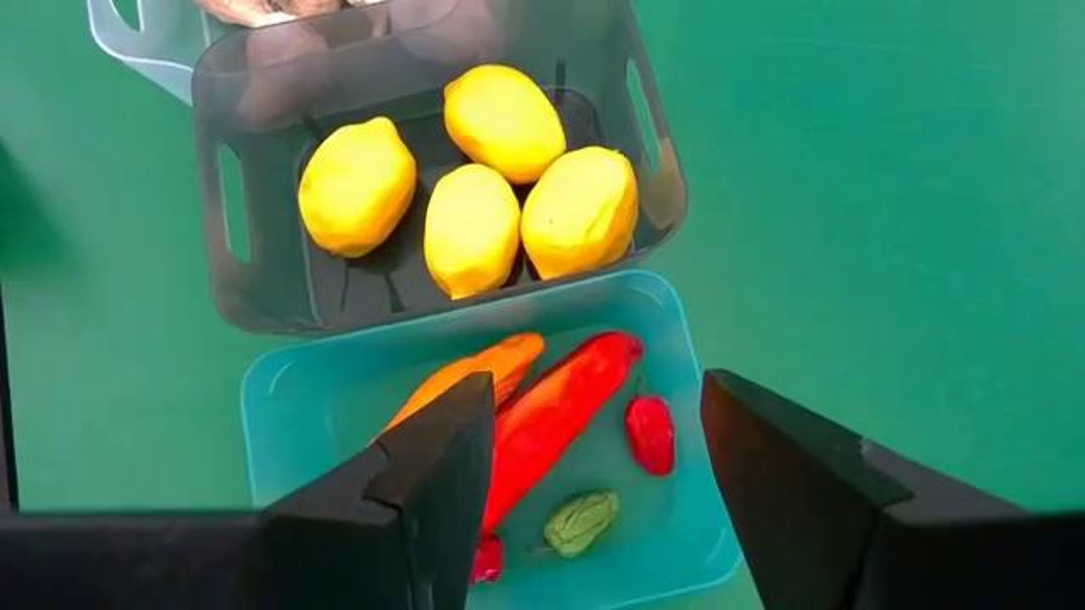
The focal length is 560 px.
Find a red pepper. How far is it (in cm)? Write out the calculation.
Location: (545, 421)
Opposite edges: (516, 398), (570, 444)
Size in the image = √((570 - 516)² + (444 - 398)²) = 71 px
True size ≈ 3.3 cm
Depth = focal length · true size / size in the image = 560 · 3.3 / 71 = 26.0 cm
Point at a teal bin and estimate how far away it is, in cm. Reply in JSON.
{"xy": [326, 390], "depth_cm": 28.7}
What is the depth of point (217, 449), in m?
0.301
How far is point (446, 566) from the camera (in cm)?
7.2
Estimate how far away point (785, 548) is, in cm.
7.8
